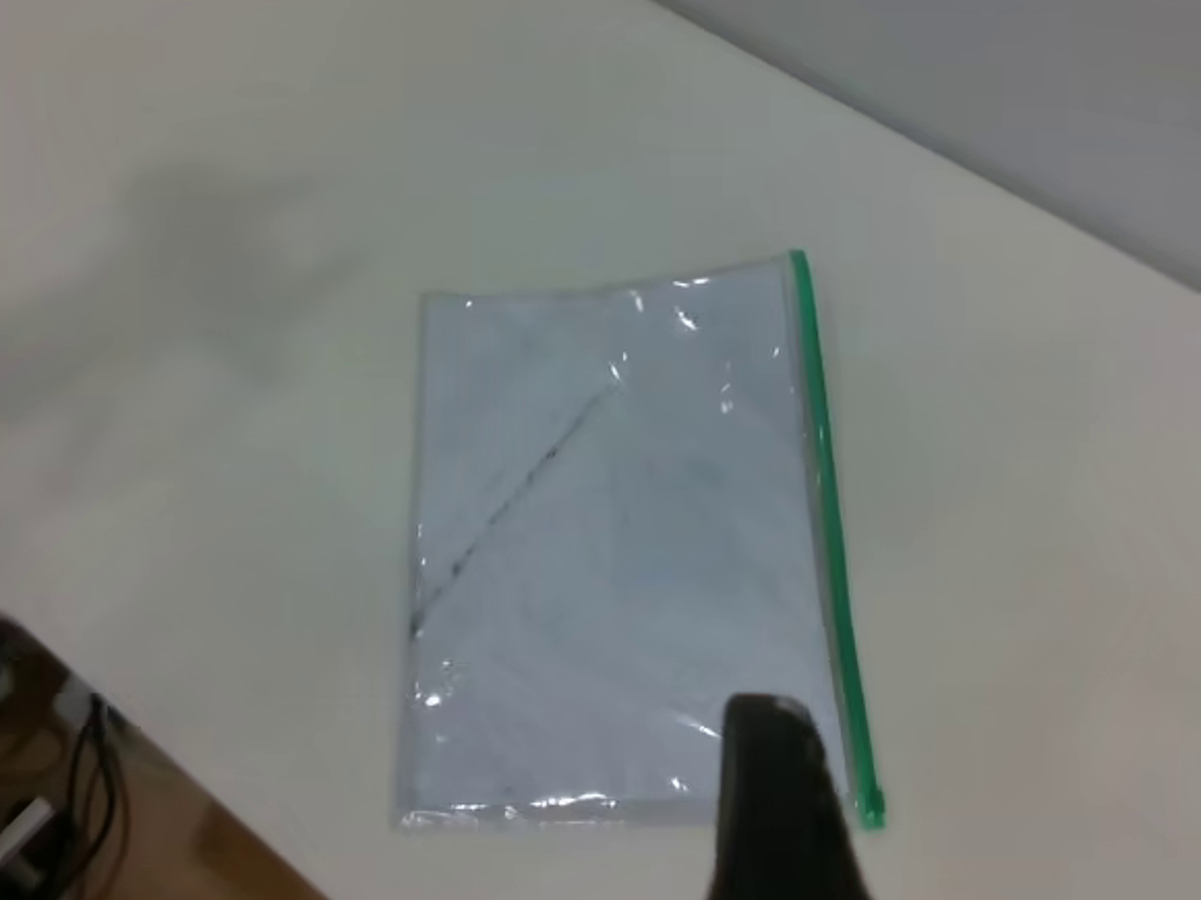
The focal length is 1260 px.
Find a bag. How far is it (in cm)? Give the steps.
Pixel: (601, 555)
Edges: (411, 541), (843, 541)
Apparent size = 843 - 411 = 432 px
True size ~ 23.4 cm
Distance = focal length * true size / apparent size = 1260 * 23.4 / 432 = 68.2 cm
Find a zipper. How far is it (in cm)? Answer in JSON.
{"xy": [829, 532], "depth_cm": 68.3}
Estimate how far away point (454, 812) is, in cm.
61.9
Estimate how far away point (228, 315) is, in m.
0.77
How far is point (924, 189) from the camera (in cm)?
79.8
